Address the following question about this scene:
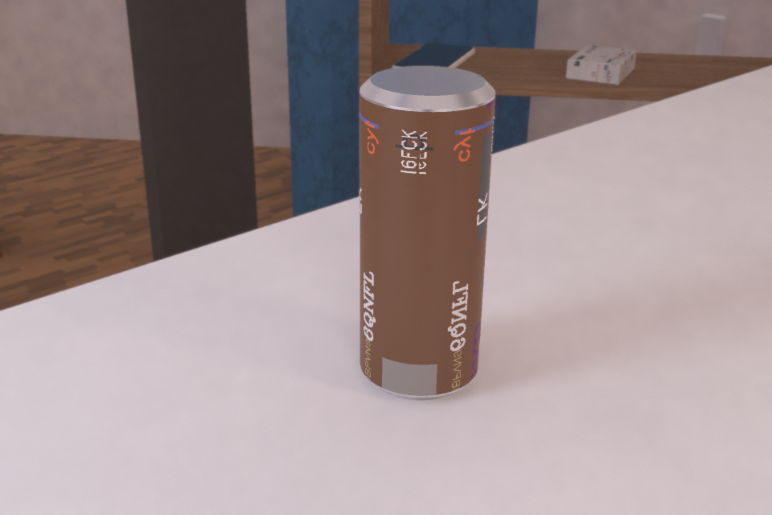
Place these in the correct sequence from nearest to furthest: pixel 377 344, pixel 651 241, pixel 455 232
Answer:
pixel 455 232 < pixel 377 344 < pixel 651 241

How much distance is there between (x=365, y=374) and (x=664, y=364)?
0.139 m

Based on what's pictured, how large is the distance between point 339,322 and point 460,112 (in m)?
0.154

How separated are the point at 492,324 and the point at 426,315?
0.091 meters

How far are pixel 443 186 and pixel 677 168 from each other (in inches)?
14.47

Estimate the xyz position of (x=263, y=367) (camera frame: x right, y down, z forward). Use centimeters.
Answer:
(-5.6, 5.0, 42.3)

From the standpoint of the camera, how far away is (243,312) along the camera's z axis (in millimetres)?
469

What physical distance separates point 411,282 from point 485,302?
0.387 feet

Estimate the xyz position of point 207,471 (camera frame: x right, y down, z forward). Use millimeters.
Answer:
(-68, 82, 356)

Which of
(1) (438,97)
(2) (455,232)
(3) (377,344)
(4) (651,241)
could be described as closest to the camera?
(1) (438,97)

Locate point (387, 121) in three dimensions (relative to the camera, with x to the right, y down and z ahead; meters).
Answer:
(0.000, -0.051, 0.349)

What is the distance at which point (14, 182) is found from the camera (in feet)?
8.556

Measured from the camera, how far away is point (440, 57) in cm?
131.1

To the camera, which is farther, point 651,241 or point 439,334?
point 651,241

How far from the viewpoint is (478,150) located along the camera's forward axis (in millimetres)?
357

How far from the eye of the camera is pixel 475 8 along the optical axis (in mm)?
2134

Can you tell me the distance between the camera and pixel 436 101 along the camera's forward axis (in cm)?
34.3

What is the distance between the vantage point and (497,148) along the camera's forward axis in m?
2.355

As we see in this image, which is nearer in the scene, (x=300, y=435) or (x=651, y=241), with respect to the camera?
(x=300, y=435)

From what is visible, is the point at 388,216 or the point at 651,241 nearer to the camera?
the point at 388,216

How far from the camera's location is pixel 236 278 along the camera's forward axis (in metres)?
0.503

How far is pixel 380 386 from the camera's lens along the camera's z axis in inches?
15.77

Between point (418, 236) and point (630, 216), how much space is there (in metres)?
0.266
